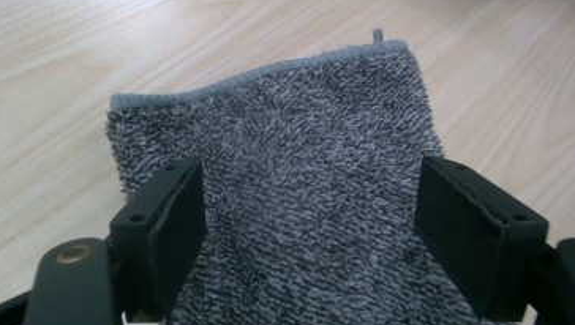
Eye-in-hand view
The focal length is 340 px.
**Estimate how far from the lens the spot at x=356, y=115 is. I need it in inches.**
That's 5.4 inches.

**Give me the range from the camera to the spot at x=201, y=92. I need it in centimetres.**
Somewhere near 13.2 centimetres.

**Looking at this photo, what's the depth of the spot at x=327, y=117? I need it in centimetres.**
It's roughly 13.7 centimetres from the lens.

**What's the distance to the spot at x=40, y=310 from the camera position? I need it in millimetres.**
50 millimetres or so.

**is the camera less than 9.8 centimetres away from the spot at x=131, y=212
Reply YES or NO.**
YES.

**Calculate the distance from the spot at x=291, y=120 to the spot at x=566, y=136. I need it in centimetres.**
Roughly 14.6 centimetres in a straight line.

